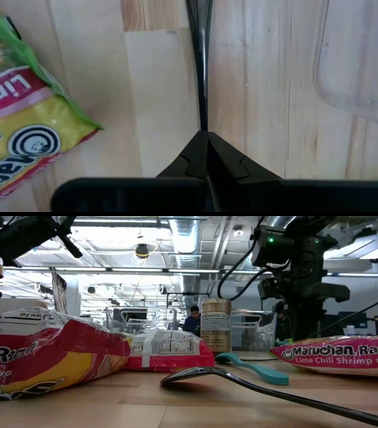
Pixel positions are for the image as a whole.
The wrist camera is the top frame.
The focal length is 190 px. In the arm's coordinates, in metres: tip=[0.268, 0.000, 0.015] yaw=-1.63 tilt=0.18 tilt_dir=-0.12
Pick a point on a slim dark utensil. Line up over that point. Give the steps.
Slim dark utensil: at (202, 120)
Spot straight below the gripper: (203, 125)
Gap right in the picture: about 0.000 m
Gap up in the picture: about 0.004 m
Picture right, in the arm's axes = (cos(yaw), sin(yaw)) = (cos(-1.63), sin(-1.63)) = (-0.059, -0.998)
Picture up, in the arm's axes = (-sin(yaw), cos(yaw)) = (0.998, -0.059)
Move = gap right * picture right + gap up * picture up = 0.000 * (-0.059, -0.998) + 0.004 * (0.998, -0.059) = (0.004, 0.000) m
Target = tip + move = (0.268, 0.000) + (0.004, 0.000) = (0.272, 0.000) m
Distance to move = sqrt(0.004^2 + 0.000^2) = 0.004 m
Lined up before moving (within 0.02 m)? 0.004 < 0.02, so yes
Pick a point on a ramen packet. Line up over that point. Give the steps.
Ramen packet: at (35, 135)
Spot straight below the gripper: (203, 125)
Gap right in the picture: about -0.098 m
Gap up in the picture: about 0.002 m
Picture right, in the arm's axes = (cos(yaw), sin(yaw)) = (cos(-1.63), sin(-1.63)) = (-0.059, -0.998)
Picture up, in the arm's axes = (-sin(yaw), cos(yaw)) = (0.998, -0.059)
Move = gap right * picture right + gap up * picture up = -0.098 * (-0.059, -0.998) + 0.002 * (0.998, -0.059) = (0.008, 0.098) m
Target = tip + move = (0.268, 0.000) + (0.008, 0.098) = (0.276, 0.098) m
Distance to move = sqrt(0.008^2 + 0.098^2) = 0.098 m
Lined up before moving (within 0.02 m)? 0.098 >= 0.02, so no
